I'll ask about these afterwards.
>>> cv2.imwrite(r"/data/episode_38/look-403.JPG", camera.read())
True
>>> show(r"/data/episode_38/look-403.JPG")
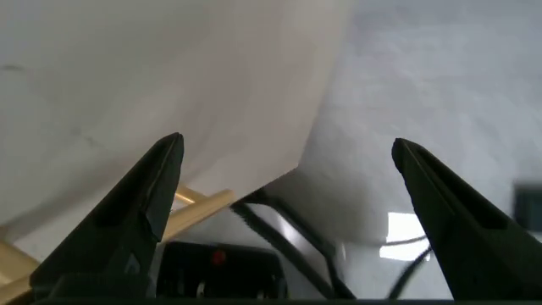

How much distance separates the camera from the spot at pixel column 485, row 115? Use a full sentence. The photo places the spot at pixel column 485, row 115 at a depth of 606 mm.
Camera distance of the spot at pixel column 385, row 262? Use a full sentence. The spot at pixel column 385, row 262 is at a depth of 693 mm.
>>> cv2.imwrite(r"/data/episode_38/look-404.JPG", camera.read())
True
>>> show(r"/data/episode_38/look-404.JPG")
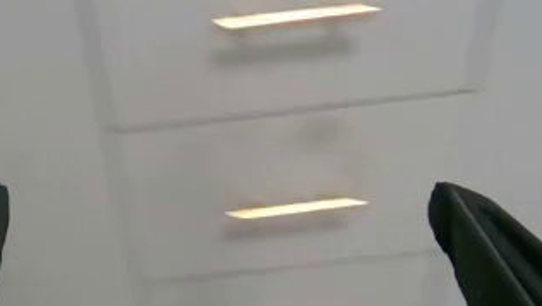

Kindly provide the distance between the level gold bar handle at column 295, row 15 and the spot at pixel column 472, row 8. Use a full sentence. In the real scene, the level gold bar handle at column 295, row 15 and the spot at pixel column 472, row 8 are separated by 182 mm, point to point.
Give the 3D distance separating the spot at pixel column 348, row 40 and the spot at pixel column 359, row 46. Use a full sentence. As the crow flies, the spot at pixel column 348, row 40 to the spot at pixel column 359, row 46 is 14 mm.
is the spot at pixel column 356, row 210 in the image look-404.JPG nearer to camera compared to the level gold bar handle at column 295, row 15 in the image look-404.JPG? no
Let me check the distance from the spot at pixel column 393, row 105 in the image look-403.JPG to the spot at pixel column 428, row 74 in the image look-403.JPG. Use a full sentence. The vector from the spot at pixel column 393, row 105 in the image look-403.JPG to the spot at pixel column 428, row 74 in the image look-403.JPG has a length of 103 mm.
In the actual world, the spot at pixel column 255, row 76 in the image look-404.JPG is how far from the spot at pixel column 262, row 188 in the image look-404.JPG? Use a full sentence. In the real scene, the spot at pixel column 255, row 76 in the image look-404.JPG and the spot at pixel column 262, row 188 in the image look-404.JPG are separated by 138 mm, point to point.
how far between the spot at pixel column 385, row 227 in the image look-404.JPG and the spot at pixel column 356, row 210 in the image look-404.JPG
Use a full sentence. The 3D distance between the spot at pixel column 385, row 227 in the image look-404.JPG and the spot at pixel column 356, row 210 in the image look-404.JPG comes to 52 mm.
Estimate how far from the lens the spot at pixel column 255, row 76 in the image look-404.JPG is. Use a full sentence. The camera is separated from the spot at pixel column 255, row 76 in the image look-404.JPG by 600 mm.
